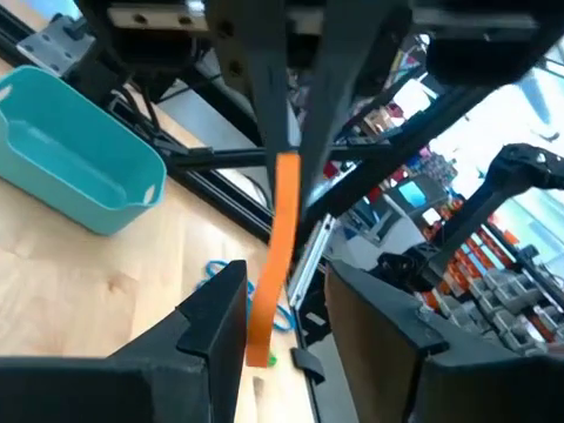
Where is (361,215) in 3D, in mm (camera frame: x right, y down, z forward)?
(671, 36, 3329)

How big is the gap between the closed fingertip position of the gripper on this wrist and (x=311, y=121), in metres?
0.055

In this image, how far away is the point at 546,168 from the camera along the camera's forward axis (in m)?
0.706

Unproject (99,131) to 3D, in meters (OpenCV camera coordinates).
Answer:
(-0.184, -0.081, 0.369)

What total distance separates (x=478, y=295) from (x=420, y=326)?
3.654 meters

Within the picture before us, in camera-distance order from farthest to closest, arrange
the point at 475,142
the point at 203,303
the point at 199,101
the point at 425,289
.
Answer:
the point at 475,142 → the point at 199,101 → the point at 425,289 → the point at 203,303

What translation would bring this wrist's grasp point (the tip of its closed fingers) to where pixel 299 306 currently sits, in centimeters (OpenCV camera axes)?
(2.3, 11.7, 44.5)

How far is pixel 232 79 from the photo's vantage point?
0.169m

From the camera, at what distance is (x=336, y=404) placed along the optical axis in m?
0.479

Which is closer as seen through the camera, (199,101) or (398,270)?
(398,270)

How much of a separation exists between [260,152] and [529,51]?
0.385 metres

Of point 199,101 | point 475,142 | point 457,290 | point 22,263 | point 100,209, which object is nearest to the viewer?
point 22,263

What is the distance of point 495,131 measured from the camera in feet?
14.282

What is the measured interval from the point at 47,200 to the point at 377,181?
0.432 m

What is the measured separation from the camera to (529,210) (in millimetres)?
3582

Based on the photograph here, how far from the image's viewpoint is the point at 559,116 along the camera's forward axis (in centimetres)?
420.2

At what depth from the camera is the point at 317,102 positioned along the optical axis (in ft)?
0.428

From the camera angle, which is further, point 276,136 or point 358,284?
point 276,136

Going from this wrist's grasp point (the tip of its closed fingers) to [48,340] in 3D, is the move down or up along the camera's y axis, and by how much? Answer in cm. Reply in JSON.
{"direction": "down", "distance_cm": 6.6}

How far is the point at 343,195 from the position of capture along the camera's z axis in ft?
1.917

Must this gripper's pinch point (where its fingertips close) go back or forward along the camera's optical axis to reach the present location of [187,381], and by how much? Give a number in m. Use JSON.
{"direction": "back", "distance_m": 0.065}

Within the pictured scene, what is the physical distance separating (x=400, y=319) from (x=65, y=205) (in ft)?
1.031

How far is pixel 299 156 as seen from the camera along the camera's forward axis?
0.409 ft

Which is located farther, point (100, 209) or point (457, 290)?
point (457, 290)

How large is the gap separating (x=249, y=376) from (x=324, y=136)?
1.023 ft

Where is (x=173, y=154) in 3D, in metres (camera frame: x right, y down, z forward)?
(-0.146, -0.076, 0.501)

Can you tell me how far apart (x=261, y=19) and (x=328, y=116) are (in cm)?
4.1
